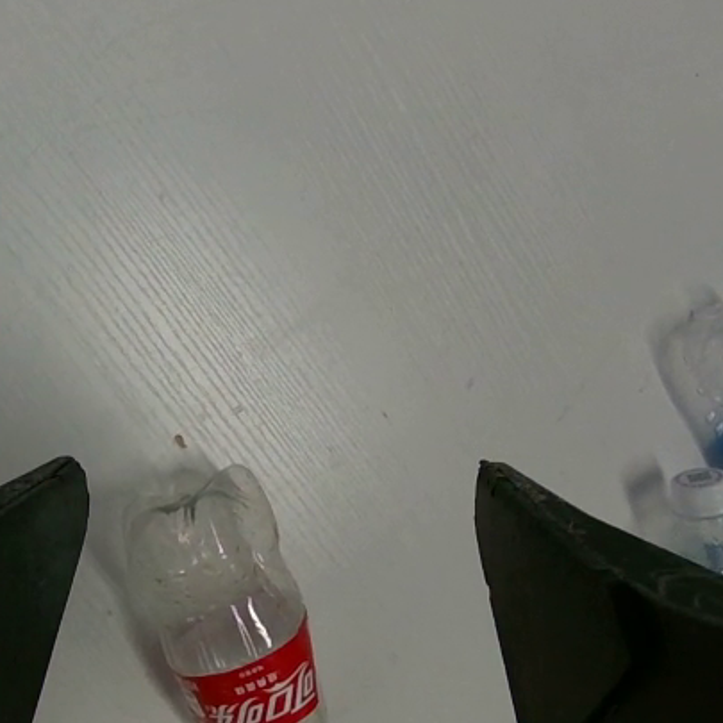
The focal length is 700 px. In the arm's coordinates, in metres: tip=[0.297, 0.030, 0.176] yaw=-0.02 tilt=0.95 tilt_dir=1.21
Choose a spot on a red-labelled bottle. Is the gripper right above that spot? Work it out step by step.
Red-labelled bottle: at (211, 582)
Going straight down, the gripper lands at: (130, 433)
Offset right in the image ≈ 0.018 m
Offset up in the image ≈ -0.053 m
Image right, in the arm's axes = (cos(yaw), sin(yaw)) = (cos(-0.02), sin(-0.02)) = (1.000, -0.020)
Image up, in the arm's axes = (-sin(yaw), cos(yaw)) = (0.020, 1.000)
Move = offset right × image right + offset up × image up = 0.018 × (1.000, -0.020) + (-0.053) × (0.020, 1.000) = (0.017, -0.053) m
New position = tip + move = (0.297, 0.030) + (0.017, -0.053) = (0.314, -0.023) m
Length of the move = √(0.017² + (-0.053)²) = 0.056 m
Lined up (within 0.02 m)? 0.056 ≥ 0.02, so no
